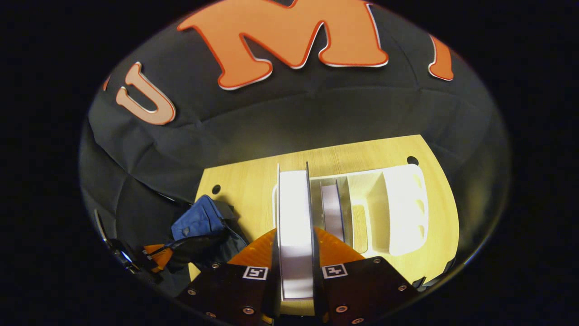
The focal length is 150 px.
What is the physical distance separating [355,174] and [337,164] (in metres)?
0.233

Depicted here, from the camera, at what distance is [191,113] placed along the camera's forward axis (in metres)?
0.306

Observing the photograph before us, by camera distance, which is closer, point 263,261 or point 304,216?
point 263,261

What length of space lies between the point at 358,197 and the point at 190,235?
602 millimetres

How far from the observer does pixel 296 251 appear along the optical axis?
0.336 feet

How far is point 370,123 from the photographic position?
410mm

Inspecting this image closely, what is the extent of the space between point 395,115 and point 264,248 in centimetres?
52.3

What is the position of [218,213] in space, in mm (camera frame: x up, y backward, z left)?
(-167, -398, 231)

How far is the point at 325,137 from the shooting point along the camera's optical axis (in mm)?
488

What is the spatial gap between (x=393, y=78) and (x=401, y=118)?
21.7 cm

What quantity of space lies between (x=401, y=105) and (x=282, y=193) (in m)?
0.457

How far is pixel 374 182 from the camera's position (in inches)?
12.28

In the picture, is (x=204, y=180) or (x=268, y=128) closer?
(x=268, y=128)

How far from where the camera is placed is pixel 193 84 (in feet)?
0.713

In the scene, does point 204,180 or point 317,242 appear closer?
point 317,242

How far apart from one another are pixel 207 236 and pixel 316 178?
36.0 centimetres

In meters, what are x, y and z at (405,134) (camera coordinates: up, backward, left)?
(0.164, -0.474, -0.508)

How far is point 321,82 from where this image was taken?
0.862 feet

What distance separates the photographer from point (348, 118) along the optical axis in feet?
1.272

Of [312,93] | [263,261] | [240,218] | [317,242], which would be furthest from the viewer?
[240,218]

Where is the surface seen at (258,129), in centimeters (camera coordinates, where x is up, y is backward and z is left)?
(13.0, -42.0, 9.7)

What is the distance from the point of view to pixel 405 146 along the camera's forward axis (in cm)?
46.9

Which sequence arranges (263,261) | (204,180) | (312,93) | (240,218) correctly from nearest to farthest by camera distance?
1. (263,261)
2. (312,93)
3. (240,218)
4. (204,180)
